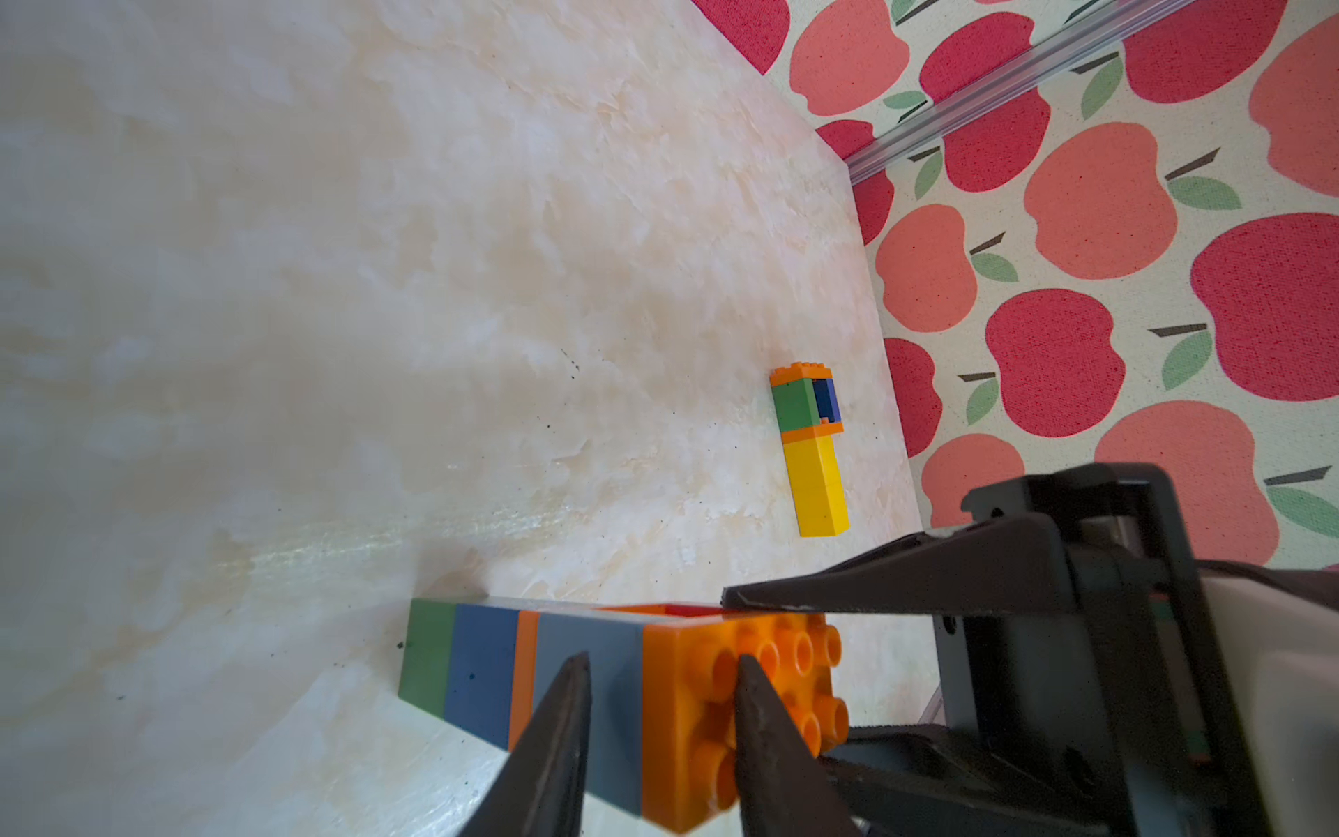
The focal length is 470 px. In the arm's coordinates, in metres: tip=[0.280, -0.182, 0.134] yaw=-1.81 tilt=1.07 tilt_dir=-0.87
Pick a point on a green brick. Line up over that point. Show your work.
Green brick: at (425, 669)
Going straight down, the gripper lands at: (660, 674)
Gap right in the image ≈ -0.004 m
Gap up in the image ≈ -0.010 m
Image right, in the arm's axes = (cos(yaw), sin(yaw)) = (cos(-1.81), sin(-1.81)) = (-0.237, -0.972)
Image up, in the arm's axes = (-sin(yaw), cos(yaw)) = (0.972, -0.237)
Move = gap right · image right + gap up · image up = -0.004 · (-0.237, -0.972) + (-0.010) · (0.972, -0.237) = (-0.009, 0.006) m
Goal = tip + move = (0.280, -0.182) + (-0.009, 0.006) = (0.271, -0.176) m
Distance to move = √((-0.009)² + 0.006²) = 0.011 m
Already lined up (within 0.02 m)? 0.011 < 0.02, so yes
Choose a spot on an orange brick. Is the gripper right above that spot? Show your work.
Orange brick: at (690, 649)
Going straight down, the gripper lands at: (660, 674)
Gap right in the image ≈ -0.003 m
Gap up in the image ≈ 0.005 m
Image right, in the arm's axes = (cos(yaw), sin(yaw)) = (cos(-1.81), sin(-1.81)) = (-0.237, -0.972)
Image up, in the arm's axes = (-sin(yaw), cos(yaw)) = (0.972, -0.237)
Move = gap right · image right + gap up · image up = -0.003 · (-0.237, -0.972) + 0.005 · (0.972, -0.237) = (0.006, 0.002) m
Goal = tip + move = (0.280, -0.182) + (0.006, 0.002) = (0.286, -0.180) m
Distance to move = √(0.006² + 0.002²) = 0.006 m
Lined up (within 0.02 m)? 0.006 < 0.02, so yes
